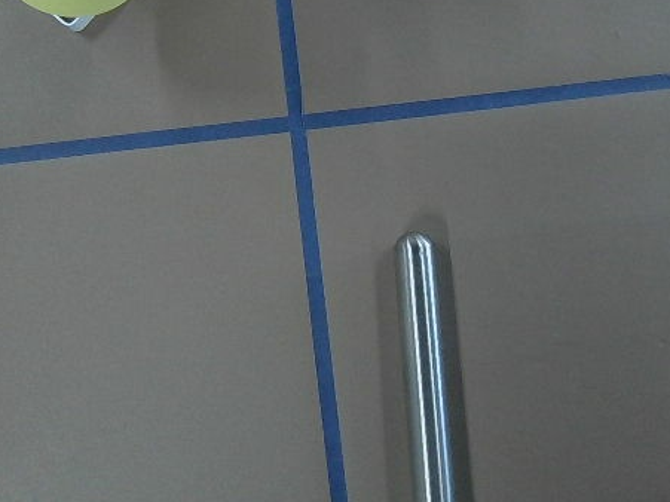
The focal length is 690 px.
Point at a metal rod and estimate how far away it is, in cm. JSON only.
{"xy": [428, 418], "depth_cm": 39.7}
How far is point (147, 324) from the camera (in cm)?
41.4
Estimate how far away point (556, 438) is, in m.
0.413
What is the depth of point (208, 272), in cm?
41.7
